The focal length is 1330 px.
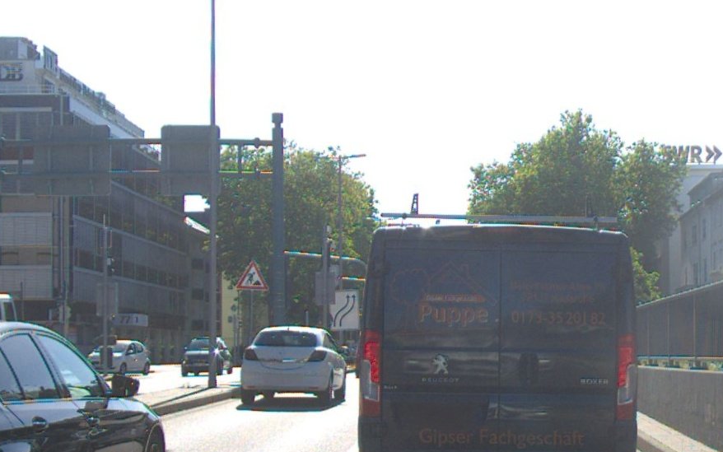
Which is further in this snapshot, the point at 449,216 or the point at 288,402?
the point at 288,402

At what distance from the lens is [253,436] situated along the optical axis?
17971 mm

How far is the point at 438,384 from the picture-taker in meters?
9.24

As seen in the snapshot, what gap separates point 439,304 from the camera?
9.30 meters

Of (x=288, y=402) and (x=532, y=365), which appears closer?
(x=532, y=365)

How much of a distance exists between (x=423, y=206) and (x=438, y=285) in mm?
729

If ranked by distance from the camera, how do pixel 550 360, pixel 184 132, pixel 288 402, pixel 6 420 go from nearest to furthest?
pixel 6 420 → pixel 550 360 → pixel 288 402 → pixel 184 132

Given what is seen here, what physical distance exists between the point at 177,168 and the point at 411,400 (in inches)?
1243

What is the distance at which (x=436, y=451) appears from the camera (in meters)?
9.26

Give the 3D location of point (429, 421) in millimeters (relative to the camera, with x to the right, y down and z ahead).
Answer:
(472, 1305, 9277)

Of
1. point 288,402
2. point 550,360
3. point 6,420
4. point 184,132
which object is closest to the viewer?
point 6,420

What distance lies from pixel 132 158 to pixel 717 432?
28130mm

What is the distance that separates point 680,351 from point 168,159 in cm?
2398

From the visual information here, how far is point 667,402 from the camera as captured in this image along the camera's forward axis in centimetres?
1794

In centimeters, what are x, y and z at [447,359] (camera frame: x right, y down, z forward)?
(59, 88, 916)

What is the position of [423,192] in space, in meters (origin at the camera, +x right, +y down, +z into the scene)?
(0.45, -0.23, 9.73)

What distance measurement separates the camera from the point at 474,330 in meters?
9.27

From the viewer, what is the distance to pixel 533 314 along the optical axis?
9.26 m

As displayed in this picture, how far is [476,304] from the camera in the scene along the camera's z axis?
9300 mm

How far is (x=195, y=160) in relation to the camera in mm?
40183

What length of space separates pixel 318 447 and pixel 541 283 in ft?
25.1

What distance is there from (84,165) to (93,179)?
1.84 feet
